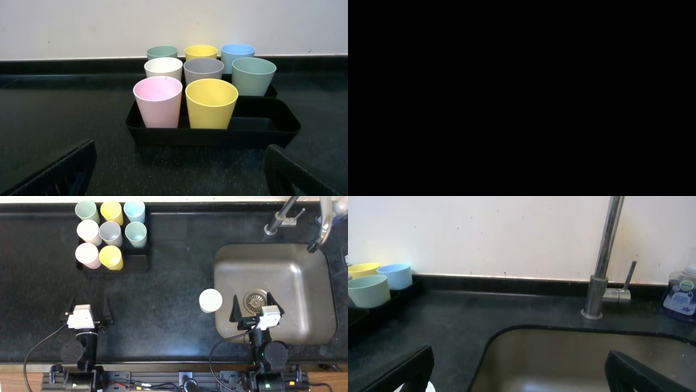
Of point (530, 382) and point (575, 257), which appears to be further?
point (575, 257)

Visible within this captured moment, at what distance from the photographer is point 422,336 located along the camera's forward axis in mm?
352

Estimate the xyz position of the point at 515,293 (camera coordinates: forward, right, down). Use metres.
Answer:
(0.514, -0.017, -0.007)

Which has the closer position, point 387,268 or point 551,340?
point 551,340

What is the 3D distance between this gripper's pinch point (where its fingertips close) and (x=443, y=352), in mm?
266

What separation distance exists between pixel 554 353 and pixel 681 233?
0.421 m

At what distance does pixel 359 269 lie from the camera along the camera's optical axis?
472mm

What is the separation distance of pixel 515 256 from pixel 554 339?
0.240 metres

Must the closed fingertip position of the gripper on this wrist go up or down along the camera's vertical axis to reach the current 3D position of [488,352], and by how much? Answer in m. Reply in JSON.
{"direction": "down", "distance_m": 0.073}

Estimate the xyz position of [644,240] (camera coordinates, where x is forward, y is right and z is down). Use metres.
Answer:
(0.441, 0.310, -0.138)

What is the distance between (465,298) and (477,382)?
0.870 feet

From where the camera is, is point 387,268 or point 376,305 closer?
point 376,305

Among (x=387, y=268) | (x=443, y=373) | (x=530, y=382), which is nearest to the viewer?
(x=443, y=373)

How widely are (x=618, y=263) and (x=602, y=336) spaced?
8.50 inches

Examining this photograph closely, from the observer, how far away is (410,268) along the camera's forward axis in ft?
1.577

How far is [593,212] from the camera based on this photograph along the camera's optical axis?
0.419m

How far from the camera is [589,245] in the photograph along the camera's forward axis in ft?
1.482

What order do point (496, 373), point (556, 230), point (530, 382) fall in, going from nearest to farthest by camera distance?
1. point (496, 373)
2. point (530, 382)
3. point (556, 230)

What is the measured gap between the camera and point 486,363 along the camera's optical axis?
1.027 ft

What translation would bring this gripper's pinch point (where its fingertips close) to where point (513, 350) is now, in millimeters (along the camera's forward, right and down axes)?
(291, -16, 89)

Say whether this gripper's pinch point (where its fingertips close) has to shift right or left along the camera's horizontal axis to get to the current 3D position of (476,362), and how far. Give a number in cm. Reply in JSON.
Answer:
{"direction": "left", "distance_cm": 7.4}

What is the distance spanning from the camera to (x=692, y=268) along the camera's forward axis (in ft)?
1.269

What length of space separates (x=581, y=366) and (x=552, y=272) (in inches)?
9.72

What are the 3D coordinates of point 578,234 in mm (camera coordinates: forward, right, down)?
(443, 143, -151)

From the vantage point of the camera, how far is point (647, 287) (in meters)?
0.476

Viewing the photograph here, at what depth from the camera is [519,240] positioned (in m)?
0.461

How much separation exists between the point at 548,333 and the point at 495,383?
15.0cm
